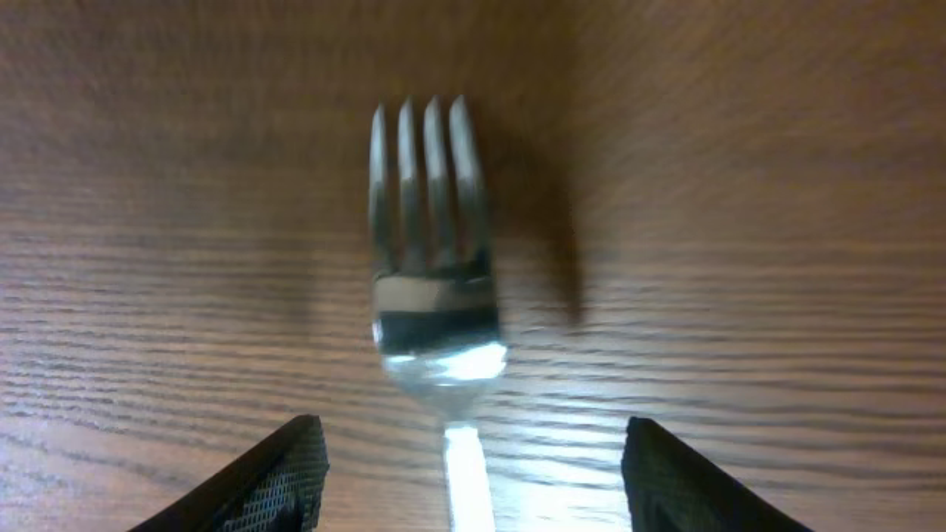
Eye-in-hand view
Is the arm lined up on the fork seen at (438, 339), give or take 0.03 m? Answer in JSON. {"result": true}
